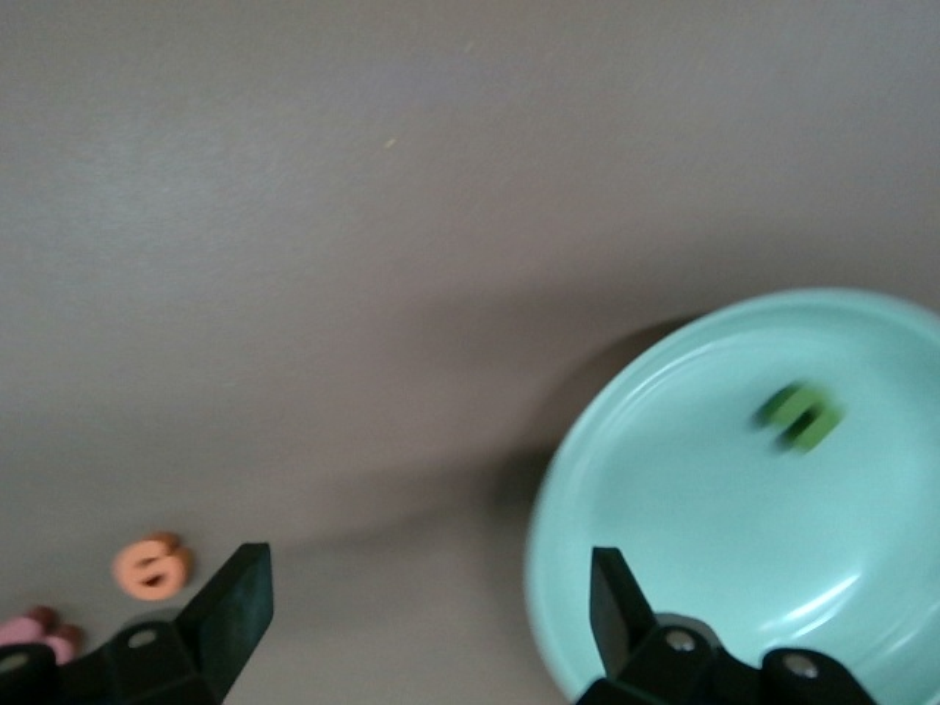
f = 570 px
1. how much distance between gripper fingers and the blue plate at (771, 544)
Roughly 16 centimeters.
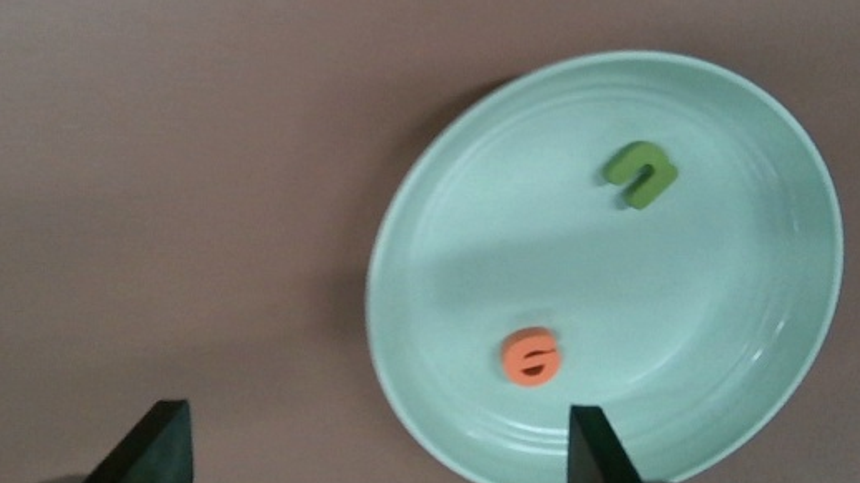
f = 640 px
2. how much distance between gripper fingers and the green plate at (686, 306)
Roughly 18 centimeters.
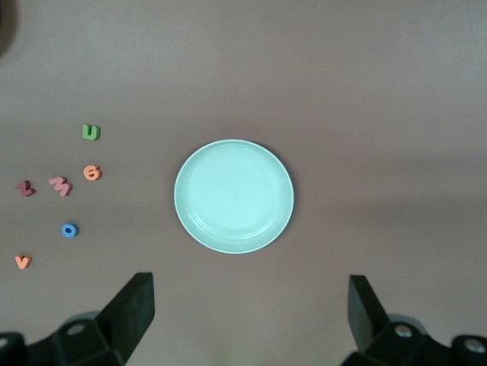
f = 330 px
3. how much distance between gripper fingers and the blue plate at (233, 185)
Roughly 41 centimeters.
